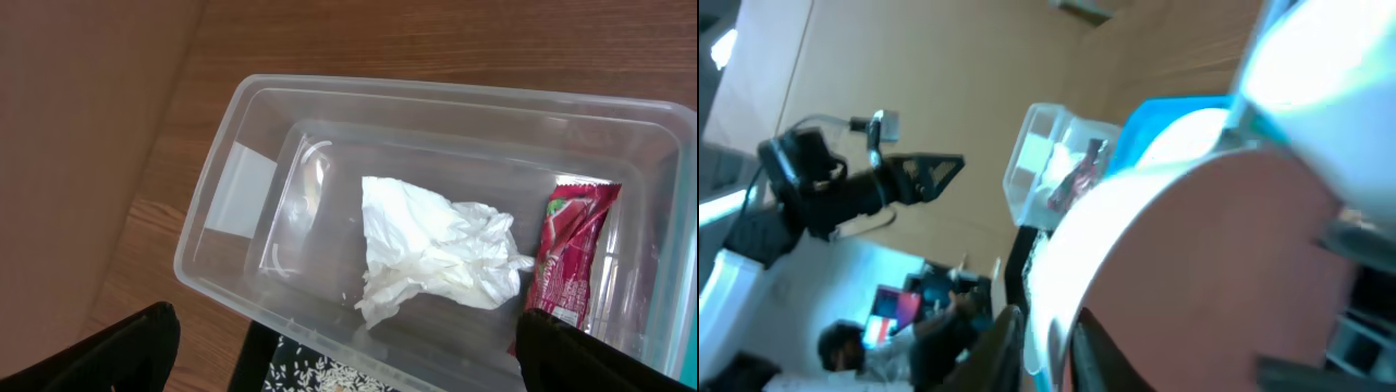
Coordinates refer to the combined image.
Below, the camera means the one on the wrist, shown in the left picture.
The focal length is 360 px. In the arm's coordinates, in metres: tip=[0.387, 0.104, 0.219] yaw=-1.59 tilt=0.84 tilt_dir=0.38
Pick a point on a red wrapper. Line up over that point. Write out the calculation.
Red wrapper: pixel (565, 256)
Where the gripper would land: (454, 312)
Error right in the picture ≈ 0.082 m
Error up in the picture ≈ 0.040 m
Picture right, in the arm's axes = (cos(yaw), sin(yaw)) = (cos(-1.59), sin(-1.59)) = (-0.019, -1.000)
Picture up, in the arm's axes = (-sin(yaw), cos(yaw)) = (1.000, -0.019)
Move = error right × picture right + error up × picture up = 0.082 × (-0.019, -1.000) + 0.040 × (1.000, -0.019) = (0.038, -0.083) m
Target = tip + move = (0.387, 0.104) + (0.038, -0.083) = (0.425, 0.021) m
Length of the move = √(0.038² + (-0.083)²) = 0.091 m
Lined up to begin with (within 0.02 m)? 0.091 ≥ 0.02, so no
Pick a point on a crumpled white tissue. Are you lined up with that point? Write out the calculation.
Crumpled white tissue: pixel (437, 251)
Where the gripper would land: (454, 312)
Error right in the picture ≈ -0.005 m
Error up in the picture ≈ 0.046 m
Picture right, in the arm's axes = (cos(yaw), sin(yaw)) = (cos(-1.59), sin(-1.59)) = (-0.019, -1.000)
Picture up, in the arm's axes = (-sin(yaw), cos(yaw)) = (1.000, -0.019)
Move = error right × picture right + error up × picture up = -0.005 × (-0.019, -1.000) + 0.046 × (1.000, -0.019) = (0.046, 0.004) m
Target = tip + move = (0.387, 0.104) + (0.046, 0.004) = (0.433, 0.108) m
Length of the move = √(0.046² + 0.004²) = 0.046 m
Lined up (within 0.02 m)? 0.046 ≥ 0.02, so no
